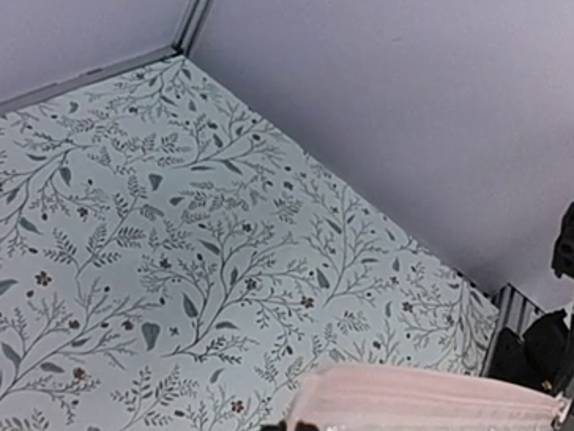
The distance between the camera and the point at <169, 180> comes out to 69.6 cm.
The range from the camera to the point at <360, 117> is 88.1 cm.
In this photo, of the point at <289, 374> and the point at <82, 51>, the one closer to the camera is the point at <289, 374>.
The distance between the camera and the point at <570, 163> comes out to 74.2 cm.
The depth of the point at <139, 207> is 64.2 cm.
